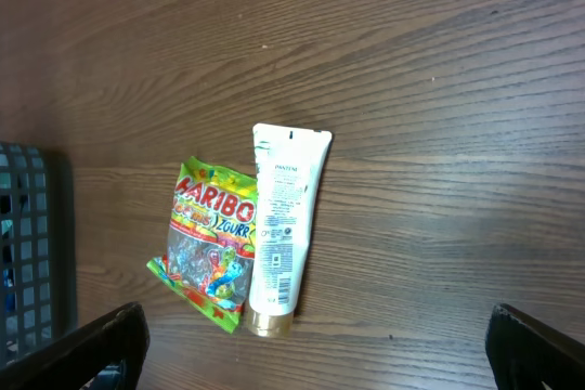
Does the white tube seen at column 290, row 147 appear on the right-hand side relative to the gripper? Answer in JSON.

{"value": false}

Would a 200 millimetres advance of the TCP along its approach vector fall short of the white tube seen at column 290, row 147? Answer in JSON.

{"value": true}

